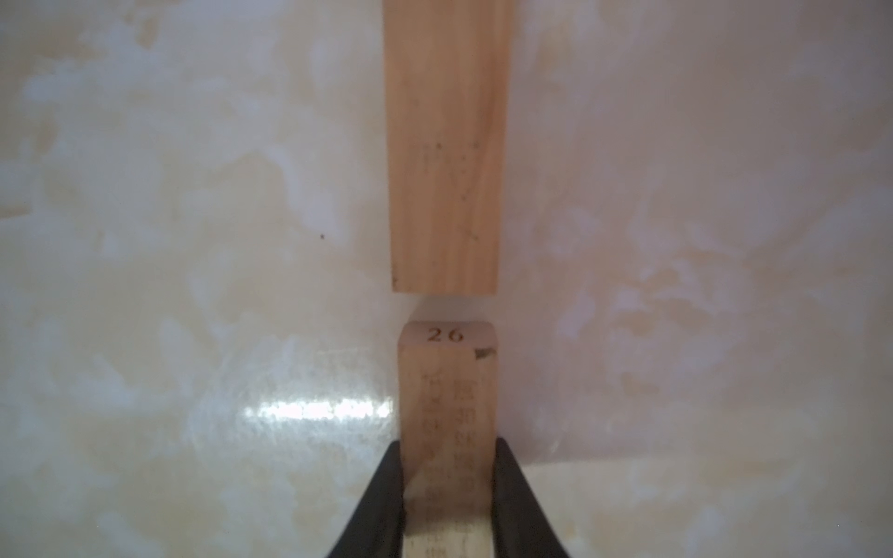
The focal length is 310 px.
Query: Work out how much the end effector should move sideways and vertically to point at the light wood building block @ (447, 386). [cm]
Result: About 0.1 centimeters right and 3.3 centimeters up.
